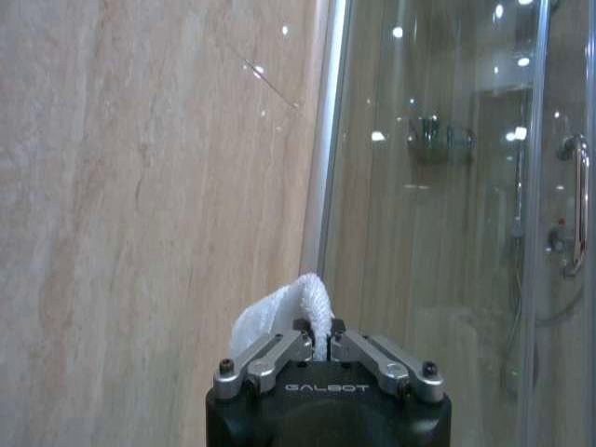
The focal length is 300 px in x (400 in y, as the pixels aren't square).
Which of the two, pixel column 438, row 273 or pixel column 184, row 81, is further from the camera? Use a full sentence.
Depth comparison of pixel column 438, row 273 and pixel column 184, row 81: the farther is pixel column 438, row 273.
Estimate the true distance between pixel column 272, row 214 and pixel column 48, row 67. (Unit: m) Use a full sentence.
From pixel column 272, row 214 to pixel column 48, row 67 it is 0.330 metres.
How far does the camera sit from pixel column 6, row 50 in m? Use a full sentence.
The estimated depth of pixel column 6, row 50 from the camera is 0.253 metres.
